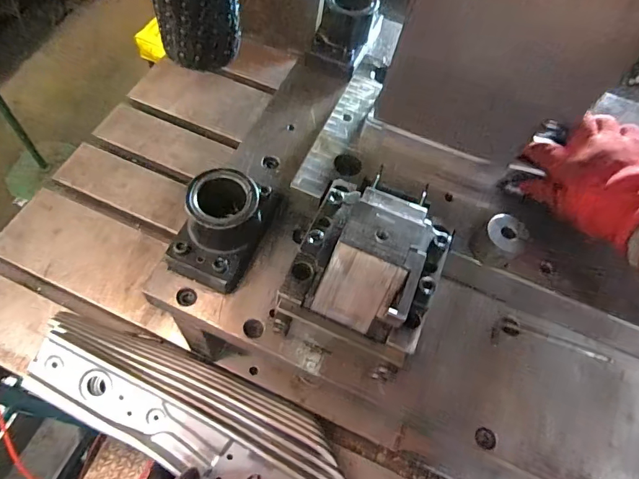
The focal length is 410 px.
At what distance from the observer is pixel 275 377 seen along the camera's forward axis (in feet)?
1.850

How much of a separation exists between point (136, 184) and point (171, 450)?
1.588 ft

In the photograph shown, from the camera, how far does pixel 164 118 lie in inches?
32.82

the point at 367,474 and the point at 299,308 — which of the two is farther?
the point at 367,474

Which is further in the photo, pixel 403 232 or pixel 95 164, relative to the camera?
pixel 95 164

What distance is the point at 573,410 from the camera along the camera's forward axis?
40.7 centimetres

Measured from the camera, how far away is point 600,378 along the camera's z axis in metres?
0.417

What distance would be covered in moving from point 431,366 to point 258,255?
0.694ft

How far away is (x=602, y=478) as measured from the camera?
377 mm

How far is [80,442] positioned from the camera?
130.8cm

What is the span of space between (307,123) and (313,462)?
0.429m

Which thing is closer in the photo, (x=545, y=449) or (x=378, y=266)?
(x=378, y=266)

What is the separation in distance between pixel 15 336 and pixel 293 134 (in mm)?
506

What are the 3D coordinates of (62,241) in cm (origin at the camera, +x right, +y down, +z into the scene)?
(-44.3, 0.4, 66.1)

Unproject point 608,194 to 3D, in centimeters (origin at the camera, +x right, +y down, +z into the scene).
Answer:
(25.5, -3.8, 39.5)

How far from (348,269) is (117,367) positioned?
32.1cm

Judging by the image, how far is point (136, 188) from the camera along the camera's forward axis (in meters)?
0.732

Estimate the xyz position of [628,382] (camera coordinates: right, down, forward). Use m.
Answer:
(0.295, 0.140, 0.417)

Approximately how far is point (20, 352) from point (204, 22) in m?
0.579

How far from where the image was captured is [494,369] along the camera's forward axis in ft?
1.385

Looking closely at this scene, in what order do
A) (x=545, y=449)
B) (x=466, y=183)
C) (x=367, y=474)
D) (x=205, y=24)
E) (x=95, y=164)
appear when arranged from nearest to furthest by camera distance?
1. (x=205, y=24)
2. (x=545, y=449)
3. (x=466, y=183)
4. (x=367, y=474)
5. (x=95, y=164)

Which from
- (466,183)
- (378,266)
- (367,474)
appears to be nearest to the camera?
(378,266)

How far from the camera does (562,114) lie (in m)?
0.140
